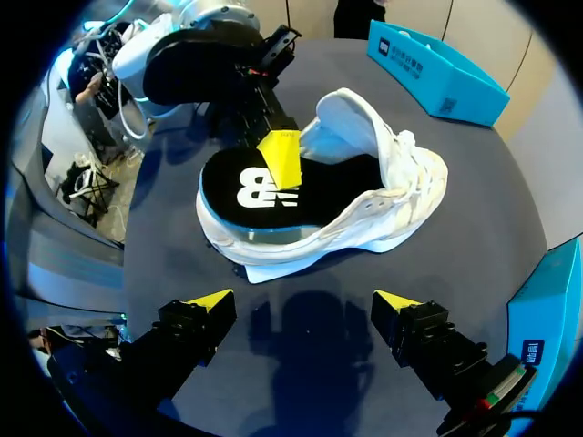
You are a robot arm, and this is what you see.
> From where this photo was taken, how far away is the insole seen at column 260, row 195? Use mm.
Approx. 115 millimeters.
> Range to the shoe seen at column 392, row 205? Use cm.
Approx. 13.1 centimeters.
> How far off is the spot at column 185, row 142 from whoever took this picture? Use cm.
Approx. 29.9 centimeters.
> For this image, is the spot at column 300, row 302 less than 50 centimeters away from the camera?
Yes.
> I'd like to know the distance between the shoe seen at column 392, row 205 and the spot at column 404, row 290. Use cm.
Approx. 12.7 centimeters.
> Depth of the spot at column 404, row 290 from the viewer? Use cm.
Approx. 19.7 centimeters.
